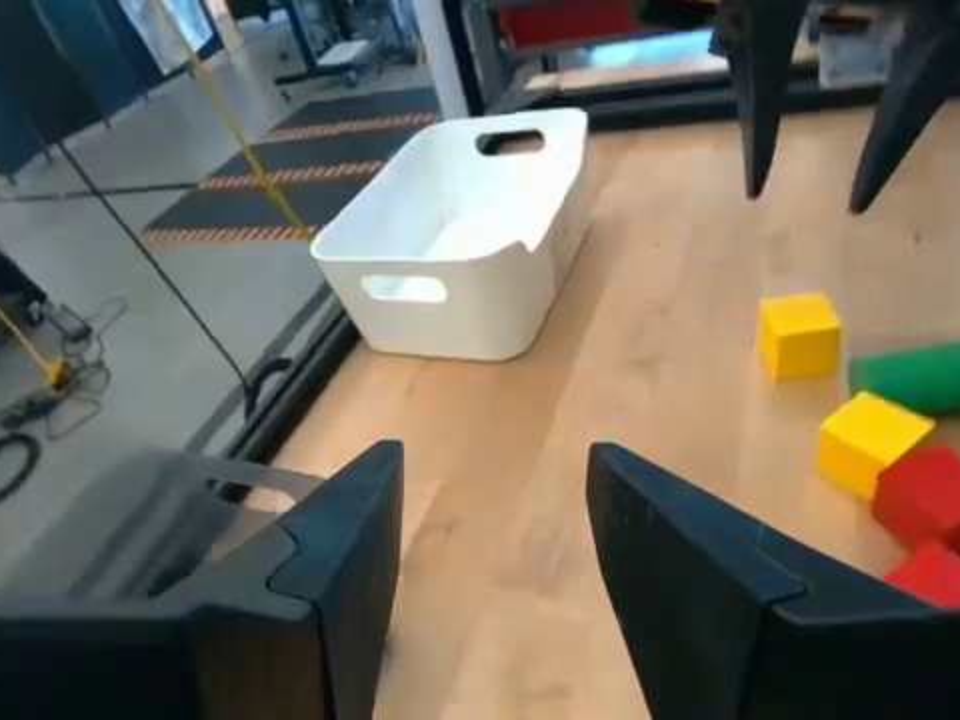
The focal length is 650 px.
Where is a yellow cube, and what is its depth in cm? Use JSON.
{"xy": [873, 429], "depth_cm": 26.0}
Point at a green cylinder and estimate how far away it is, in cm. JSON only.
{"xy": [949, 379], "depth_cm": 27.6}
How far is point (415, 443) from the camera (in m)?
0.371
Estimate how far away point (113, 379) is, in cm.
225.4
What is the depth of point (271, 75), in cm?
486.7
